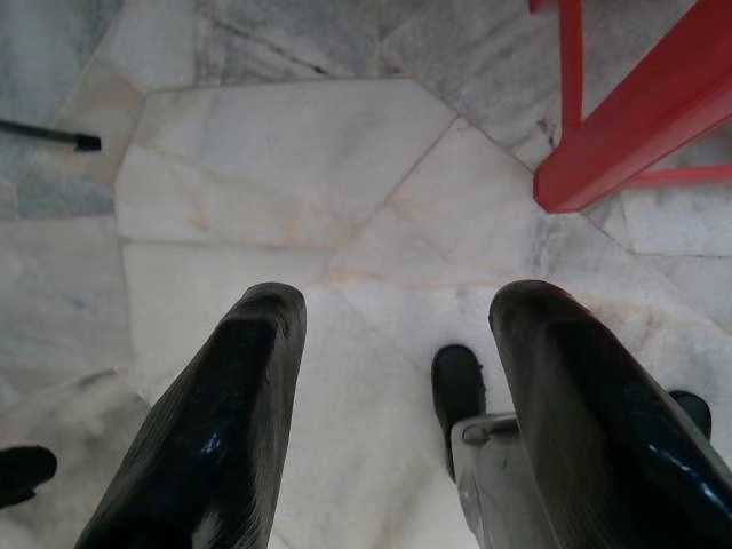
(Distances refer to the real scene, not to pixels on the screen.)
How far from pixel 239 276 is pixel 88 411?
31.9 centimetres

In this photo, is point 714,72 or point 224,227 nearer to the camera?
point 714,72

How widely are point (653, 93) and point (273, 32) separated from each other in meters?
0.550

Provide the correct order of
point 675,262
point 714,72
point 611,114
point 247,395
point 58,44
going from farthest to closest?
point 58,44 > point 675,262 > point 611,114 > point 714,72 > point 247,395

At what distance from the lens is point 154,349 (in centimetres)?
71.2

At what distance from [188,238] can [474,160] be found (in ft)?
1.454

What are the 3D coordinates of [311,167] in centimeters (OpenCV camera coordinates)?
(-8.8, -15.8, 69.9)

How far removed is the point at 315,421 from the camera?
67.6 cm

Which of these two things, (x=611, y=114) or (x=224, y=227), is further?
(x=224, y=227)

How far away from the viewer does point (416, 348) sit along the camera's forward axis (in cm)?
66.7

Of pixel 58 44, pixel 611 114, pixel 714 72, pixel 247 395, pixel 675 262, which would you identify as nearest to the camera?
pixel 247 395

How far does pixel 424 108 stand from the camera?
685mm

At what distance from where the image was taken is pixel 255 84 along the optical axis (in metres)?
0.716

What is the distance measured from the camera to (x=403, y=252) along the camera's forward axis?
0.677 meters

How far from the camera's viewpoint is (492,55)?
67.7cm

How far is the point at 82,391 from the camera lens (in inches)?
28.46

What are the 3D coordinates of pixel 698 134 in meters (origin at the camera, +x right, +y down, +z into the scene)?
(0.284, -0.120, 0.404)

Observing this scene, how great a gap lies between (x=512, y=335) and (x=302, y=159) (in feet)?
2.125

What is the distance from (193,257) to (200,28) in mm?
362

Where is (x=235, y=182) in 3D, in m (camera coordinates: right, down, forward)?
(-0.206, -0.138, 0.711)

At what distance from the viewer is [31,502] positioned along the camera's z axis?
28.54 inches

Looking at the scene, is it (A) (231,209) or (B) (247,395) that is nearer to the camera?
(B) (247,395)

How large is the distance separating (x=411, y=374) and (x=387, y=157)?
1.038 ft
